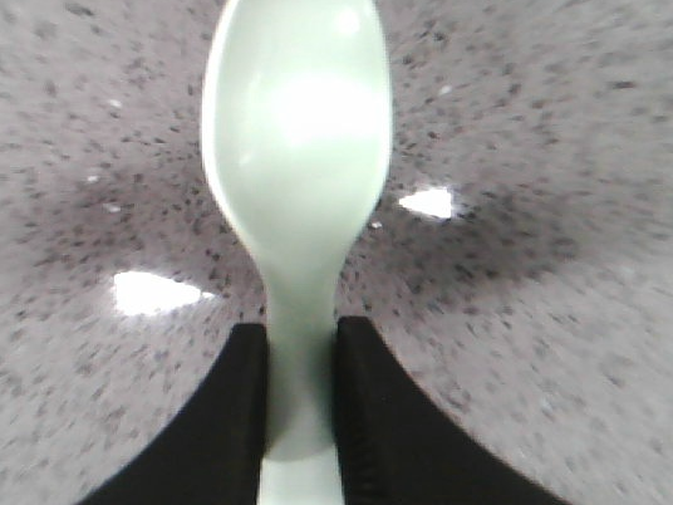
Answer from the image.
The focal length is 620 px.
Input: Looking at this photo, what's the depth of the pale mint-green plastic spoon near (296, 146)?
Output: 118 millimeters
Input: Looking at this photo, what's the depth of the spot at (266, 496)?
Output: 123 millimeters
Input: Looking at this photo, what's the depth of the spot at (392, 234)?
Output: 170 millimeters
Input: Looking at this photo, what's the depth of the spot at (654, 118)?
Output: 165 millimeters
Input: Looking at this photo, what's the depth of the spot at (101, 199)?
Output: 163 millimeters
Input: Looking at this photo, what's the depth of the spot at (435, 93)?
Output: 161 millimeters
